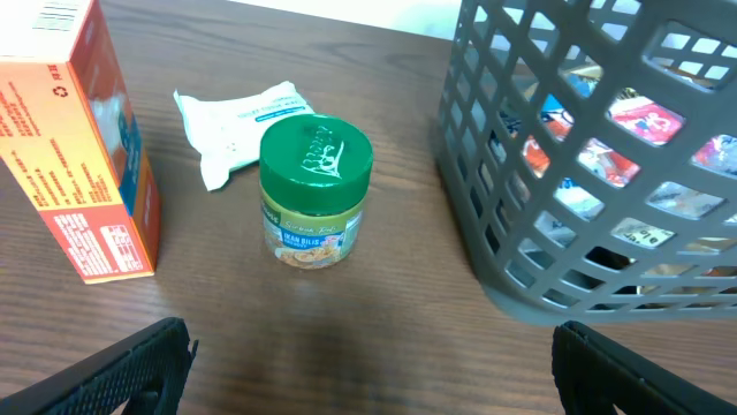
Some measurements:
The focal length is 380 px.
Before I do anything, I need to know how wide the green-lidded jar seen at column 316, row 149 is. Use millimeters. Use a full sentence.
To fit around the green-lidded jar seen at column 316, row 149, the fingers should spread 60 mm.
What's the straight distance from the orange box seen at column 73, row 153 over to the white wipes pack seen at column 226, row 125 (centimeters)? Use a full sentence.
Between the orange box seen at column 73, row 153 and the white wipes pack seen at column 226, row 125, the distance is 13.5 cm.
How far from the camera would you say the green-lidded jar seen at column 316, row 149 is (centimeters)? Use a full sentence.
In this image, the depth of the green-lidded jar seen at column 316, row 149 is roughly 21.5 cm.
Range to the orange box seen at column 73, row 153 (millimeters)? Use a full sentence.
The distance between the lens and the orange box seen at column 73, row 153 is 161 mm.
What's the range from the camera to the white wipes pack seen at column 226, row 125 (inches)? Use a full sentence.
The camera is separated from the white wipes pack seen at column 226, row 125 by 11.4 in.
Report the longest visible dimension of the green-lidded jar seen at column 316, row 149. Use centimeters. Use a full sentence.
The estimated length of the green-lidded jar seen at column 316, row 149 is 9.9 cm.
